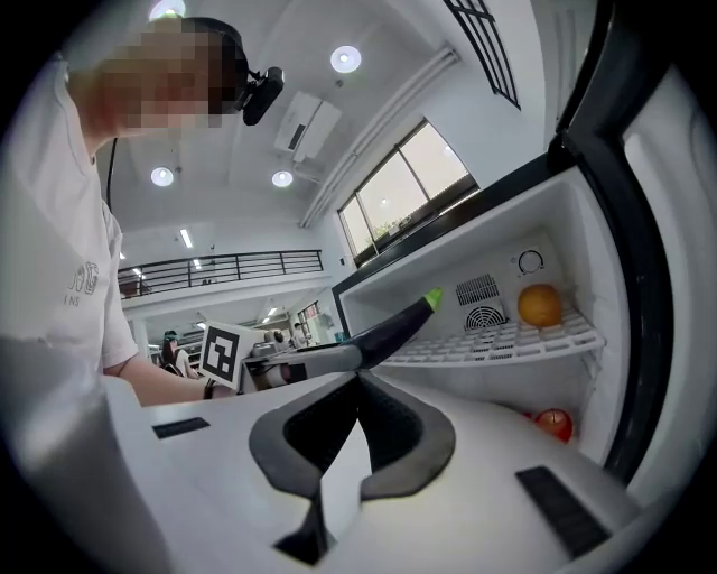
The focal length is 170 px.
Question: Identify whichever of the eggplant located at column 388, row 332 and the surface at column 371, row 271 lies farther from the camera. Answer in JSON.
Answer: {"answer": "surface at column 371, row 271"}

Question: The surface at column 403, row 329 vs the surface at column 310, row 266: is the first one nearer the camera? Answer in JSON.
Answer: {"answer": true}

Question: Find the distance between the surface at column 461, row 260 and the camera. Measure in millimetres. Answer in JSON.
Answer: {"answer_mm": 313}

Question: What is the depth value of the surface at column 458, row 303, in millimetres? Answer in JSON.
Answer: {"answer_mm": 347}

